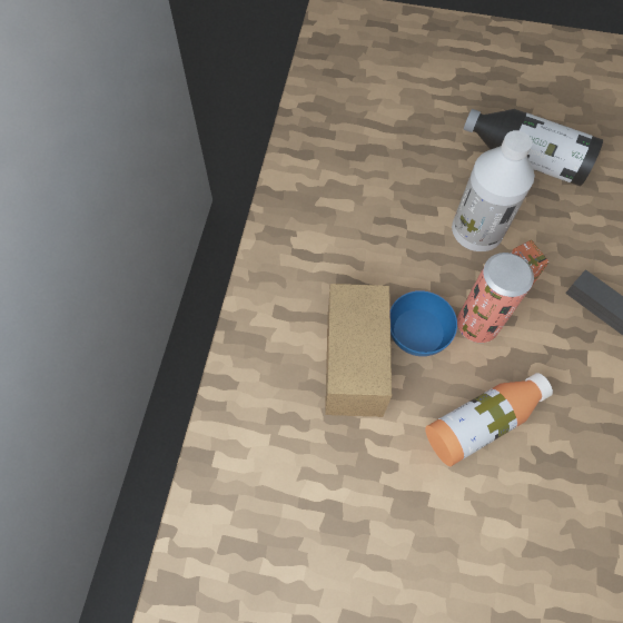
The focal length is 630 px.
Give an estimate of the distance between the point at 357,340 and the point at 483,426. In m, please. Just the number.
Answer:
0.163
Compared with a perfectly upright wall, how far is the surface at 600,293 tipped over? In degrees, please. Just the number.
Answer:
90
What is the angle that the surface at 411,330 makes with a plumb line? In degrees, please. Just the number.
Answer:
90
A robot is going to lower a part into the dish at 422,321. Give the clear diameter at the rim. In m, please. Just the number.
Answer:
0.079
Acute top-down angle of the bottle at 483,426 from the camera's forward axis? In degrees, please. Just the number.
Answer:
59
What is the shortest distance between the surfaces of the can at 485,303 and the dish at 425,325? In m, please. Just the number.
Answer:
0.008
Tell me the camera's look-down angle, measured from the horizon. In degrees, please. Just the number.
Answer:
65
